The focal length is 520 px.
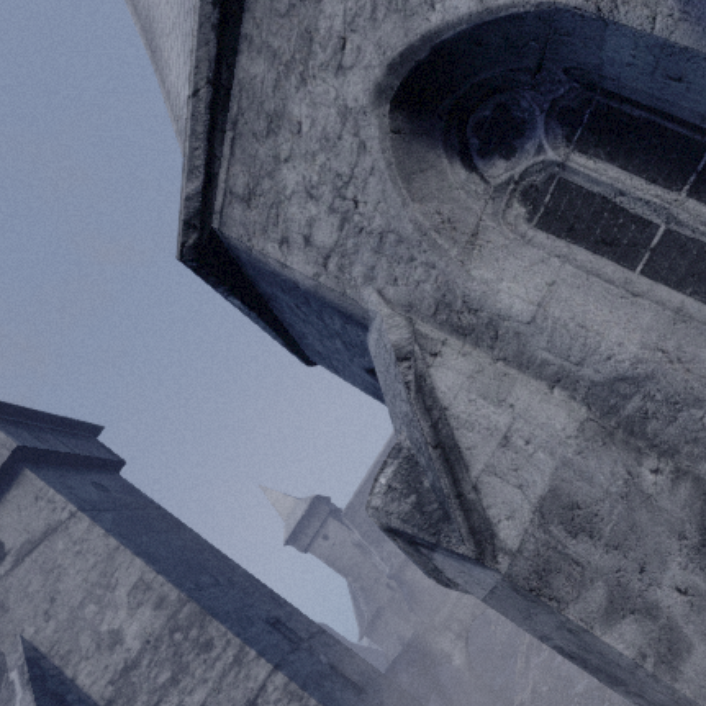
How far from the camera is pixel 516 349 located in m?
3.02

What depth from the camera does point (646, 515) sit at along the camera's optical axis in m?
2.58

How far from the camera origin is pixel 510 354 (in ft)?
10.0

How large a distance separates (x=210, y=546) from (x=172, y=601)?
3.33 meters

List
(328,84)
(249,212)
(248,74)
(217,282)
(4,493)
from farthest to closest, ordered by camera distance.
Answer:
(4,493)
(217,282)
(249,212)
(248,74)
(328,84)

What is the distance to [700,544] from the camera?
2.50 metres

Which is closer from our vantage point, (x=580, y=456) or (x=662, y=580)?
(x=662, y=580)

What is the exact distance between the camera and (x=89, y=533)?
11.4m

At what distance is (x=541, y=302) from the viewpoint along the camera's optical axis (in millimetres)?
2880

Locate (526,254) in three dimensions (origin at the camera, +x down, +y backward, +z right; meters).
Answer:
(-0.58, -3.05, 1.04)

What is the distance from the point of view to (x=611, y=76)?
2633 millimetres

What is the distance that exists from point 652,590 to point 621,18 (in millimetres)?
2639

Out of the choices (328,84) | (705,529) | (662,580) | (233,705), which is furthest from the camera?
(233,705)

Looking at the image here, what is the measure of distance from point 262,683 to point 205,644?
53.5 inches

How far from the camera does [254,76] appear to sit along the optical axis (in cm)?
335

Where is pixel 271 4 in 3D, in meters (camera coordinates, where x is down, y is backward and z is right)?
(-1.99, -3.15, -0.45)

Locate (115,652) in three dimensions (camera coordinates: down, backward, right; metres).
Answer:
(5.94, -10.58, -4.62)

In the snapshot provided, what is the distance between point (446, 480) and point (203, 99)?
277cm

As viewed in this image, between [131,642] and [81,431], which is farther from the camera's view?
[81,431]

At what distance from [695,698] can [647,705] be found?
37 cm

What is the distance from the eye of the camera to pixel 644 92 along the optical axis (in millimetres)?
2598

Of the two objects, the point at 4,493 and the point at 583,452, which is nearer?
the point at 583,452

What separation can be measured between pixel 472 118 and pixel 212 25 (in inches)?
64.1
